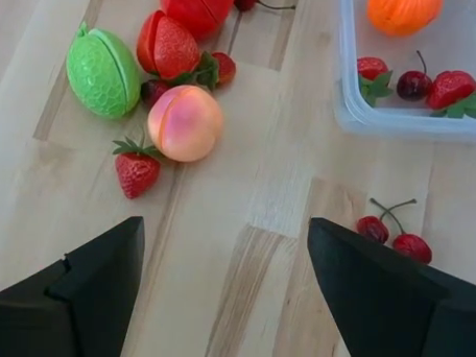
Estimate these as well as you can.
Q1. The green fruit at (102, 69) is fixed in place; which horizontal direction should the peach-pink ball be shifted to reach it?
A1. left

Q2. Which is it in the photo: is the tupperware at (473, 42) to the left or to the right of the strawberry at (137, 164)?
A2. right

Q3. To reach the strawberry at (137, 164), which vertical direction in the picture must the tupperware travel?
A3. down

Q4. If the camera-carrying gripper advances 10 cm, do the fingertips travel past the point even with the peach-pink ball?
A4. no

